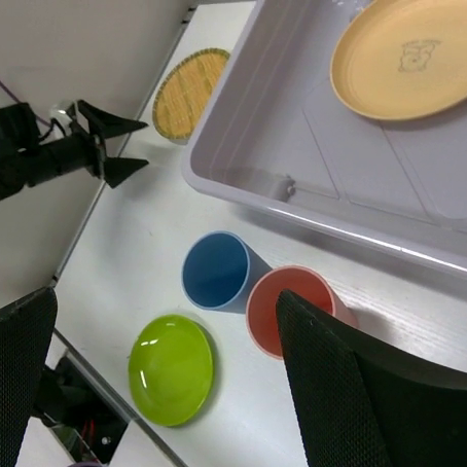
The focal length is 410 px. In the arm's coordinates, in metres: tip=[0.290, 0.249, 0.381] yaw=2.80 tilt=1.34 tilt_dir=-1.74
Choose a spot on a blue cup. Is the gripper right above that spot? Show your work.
Blue cup: at (223, 270)
Spot straight below the gripper: (391, 375)
Offset right in the image ≈ -0.149 m
Offset up in the image ≈ 0.126 m
Image right, in the arm's axes = (cos(yaw), sin(yaw)) = (cos(2.80), sin(2.80)) = (-0.942, 0.335)
Image up, in the arm's axes = (-sin(yaw), cos(yaw)) = (-0.335, -0.942)
Move = offset right × image right + offset up × image up = -0.149 × (-0.942, 0.335) + 0.126 × (-0.335, -0.942) = (0.098, -0.169) m
New position = tip + move = (0.290, 0.249) + (0.098, -0.169) = (0.388, 0.080) m
Length of the move = √(0.098² + (-0.169)²) = 0.195 m
Lined up (within 0.02 m)? 0.195 ≥ 0.02, so no
